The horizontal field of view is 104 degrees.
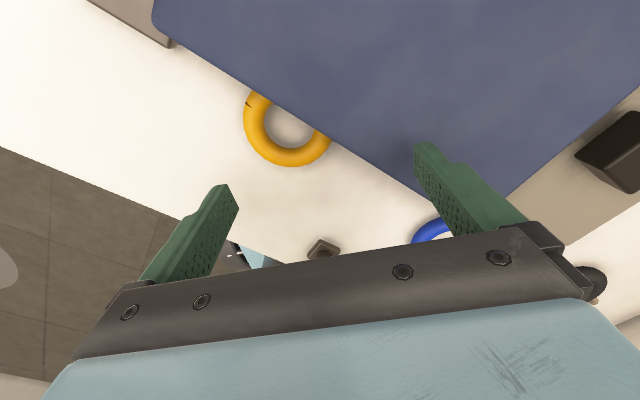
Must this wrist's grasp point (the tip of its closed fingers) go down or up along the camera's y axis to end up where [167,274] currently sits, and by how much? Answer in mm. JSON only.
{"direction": "down", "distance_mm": 41}

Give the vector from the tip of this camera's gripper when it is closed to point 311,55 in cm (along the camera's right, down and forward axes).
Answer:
(-0.4, -6.7, -1.3)

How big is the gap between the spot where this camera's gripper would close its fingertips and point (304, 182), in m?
0.08

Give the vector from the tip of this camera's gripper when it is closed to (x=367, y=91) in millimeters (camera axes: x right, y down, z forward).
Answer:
(28, -51, -5)

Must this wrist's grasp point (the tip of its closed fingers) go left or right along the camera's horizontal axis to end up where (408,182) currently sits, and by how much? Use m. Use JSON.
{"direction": "right", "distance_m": 0.062}

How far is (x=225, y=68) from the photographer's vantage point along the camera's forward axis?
14.5cm

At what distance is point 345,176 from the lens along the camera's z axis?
224 mm

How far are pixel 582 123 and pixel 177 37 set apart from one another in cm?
23.9

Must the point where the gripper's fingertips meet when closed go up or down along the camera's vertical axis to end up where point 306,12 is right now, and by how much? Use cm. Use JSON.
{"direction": "up", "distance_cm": 8.3}

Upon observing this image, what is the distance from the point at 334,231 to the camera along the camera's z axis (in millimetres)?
259

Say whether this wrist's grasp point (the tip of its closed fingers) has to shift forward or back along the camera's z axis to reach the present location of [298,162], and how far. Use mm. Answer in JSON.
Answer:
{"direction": "forward", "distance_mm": 47}

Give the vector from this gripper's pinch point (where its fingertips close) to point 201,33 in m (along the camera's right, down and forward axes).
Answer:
(-0.063, -0.077, -0.016)

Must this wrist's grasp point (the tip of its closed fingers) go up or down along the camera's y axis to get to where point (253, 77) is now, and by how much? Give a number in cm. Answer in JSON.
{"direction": "up", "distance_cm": 5.8}

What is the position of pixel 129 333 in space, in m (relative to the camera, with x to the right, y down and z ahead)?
(-0.046, 0.032, 0.061)

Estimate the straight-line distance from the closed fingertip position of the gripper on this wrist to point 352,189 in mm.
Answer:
85

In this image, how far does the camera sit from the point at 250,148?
20.9 cm

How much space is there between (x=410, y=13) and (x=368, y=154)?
77 millimetres

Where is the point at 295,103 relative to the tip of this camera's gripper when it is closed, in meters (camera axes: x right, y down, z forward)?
(-0.014, -0.046, 0.000)

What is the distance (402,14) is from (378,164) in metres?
0.08

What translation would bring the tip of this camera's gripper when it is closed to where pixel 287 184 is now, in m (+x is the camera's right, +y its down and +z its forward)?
(-0.029, -0.001, 0.076)
